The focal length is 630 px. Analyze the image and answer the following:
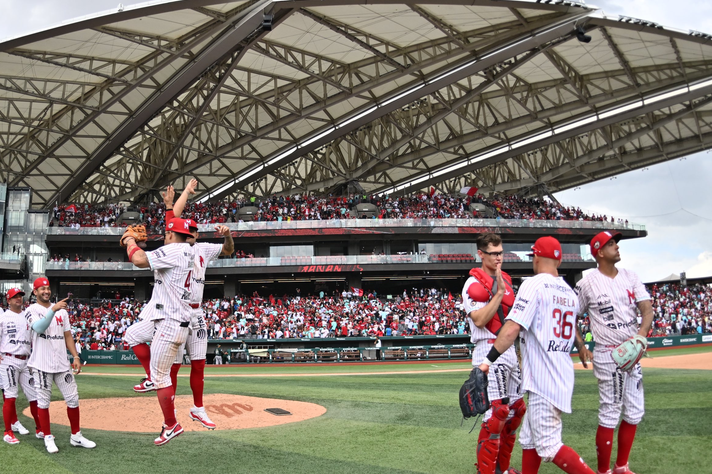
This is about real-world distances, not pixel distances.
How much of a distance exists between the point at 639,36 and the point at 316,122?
1894 centimetres

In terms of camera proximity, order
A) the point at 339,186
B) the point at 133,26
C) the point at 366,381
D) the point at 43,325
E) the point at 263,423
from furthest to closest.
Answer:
the point at 339,186 > the point at 133,26 > the point at 366,381 > the point at 263,423 > the point at 43,325

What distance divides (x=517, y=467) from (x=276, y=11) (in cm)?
2675

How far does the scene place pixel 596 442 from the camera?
600 centimetres

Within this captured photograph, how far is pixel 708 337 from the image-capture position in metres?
35.8

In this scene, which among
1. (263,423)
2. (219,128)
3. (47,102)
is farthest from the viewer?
(219,128)

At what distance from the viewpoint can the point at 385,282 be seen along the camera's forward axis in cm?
5038

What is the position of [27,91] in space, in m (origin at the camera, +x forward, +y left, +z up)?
(35.47, 18.97, 8.39)

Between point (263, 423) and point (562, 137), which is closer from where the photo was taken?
point (263, 423)

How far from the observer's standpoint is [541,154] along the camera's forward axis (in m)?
54.6

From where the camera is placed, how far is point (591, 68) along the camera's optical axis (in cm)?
3887

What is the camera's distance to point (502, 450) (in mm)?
5796

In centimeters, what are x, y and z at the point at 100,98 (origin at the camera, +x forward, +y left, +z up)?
(3716, 1529, 824)

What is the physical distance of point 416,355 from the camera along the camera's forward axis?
30.8m

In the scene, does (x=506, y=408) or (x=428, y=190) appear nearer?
(x=506, y=408)

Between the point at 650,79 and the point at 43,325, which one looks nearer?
the point at 43,325

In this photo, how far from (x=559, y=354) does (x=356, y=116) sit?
37192mm

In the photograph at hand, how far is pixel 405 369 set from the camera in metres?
24.8

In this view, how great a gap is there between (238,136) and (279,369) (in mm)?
20777

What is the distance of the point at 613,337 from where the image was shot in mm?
5871

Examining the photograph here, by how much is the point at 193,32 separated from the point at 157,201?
77.4 feet

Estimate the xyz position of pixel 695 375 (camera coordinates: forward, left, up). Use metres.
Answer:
(15.76, -7.94, -3.33)

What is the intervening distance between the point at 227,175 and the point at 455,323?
23931 millimetres
